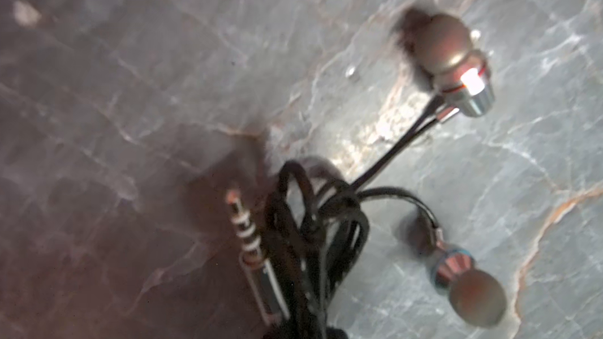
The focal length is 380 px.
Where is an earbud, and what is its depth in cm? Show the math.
Position in the image: (446, 52)
Edges: (428, 21), (486, 113)
Apparent size = sqrt((486 - 428)**2 + (113 - 21)**2) = 109 px
True size ~ 2.5 cm
Depth = focal length * true size / apparent size = 380 * 2.5 / 109 = 8.7 cm
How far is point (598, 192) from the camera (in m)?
0.110
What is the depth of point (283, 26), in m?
0.083
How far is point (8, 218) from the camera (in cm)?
8.3
